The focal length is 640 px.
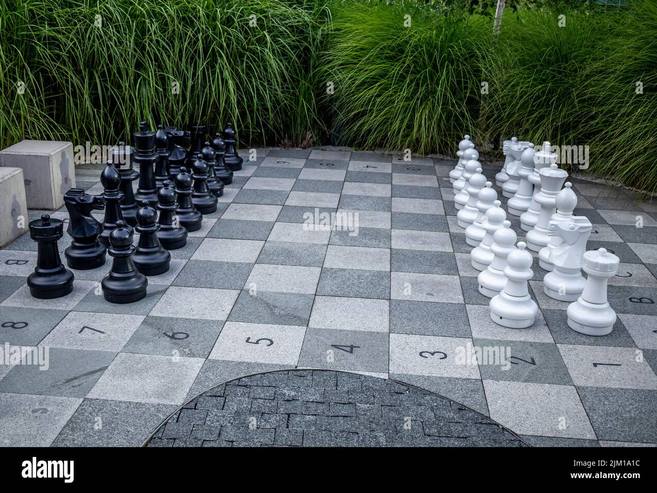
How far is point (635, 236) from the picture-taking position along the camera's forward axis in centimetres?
451

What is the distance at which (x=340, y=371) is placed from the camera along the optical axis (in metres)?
2.72

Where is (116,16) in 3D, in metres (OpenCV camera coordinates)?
(-1.84, -2.00, 5.60)

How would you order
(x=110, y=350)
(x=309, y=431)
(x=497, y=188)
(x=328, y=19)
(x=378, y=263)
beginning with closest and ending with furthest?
(x=309, y=431) < (x=110, y=350) < (x=378, y=263) < (x=497, y=188) < (x=328, y=19)

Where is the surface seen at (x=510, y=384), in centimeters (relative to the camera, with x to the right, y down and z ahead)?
(76, 58, 268)

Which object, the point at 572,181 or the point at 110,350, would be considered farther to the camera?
the point at 572,181

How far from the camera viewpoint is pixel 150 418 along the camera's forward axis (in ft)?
7.85

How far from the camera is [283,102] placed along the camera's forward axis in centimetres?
633

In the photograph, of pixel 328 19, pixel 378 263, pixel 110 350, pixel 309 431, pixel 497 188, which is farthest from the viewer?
pixel 328 19

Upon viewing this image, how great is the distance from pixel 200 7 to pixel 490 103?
2.84 meters

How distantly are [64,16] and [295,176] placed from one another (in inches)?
94.4

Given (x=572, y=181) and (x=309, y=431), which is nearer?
(x=309, y=431)

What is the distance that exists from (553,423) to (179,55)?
15.6 ft

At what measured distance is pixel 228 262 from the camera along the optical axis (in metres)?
3.87

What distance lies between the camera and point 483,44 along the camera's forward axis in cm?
626

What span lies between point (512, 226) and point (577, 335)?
5.31 ft

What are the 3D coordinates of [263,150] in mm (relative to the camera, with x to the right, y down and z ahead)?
(-661, -970, 6487)

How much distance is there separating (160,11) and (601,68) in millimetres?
3888

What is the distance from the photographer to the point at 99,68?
560cm

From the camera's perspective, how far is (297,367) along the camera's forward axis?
108 inches

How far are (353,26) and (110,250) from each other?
159 inches

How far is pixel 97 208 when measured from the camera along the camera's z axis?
370 cm

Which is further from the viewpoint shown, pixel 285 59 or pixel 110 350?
pixel 285 59
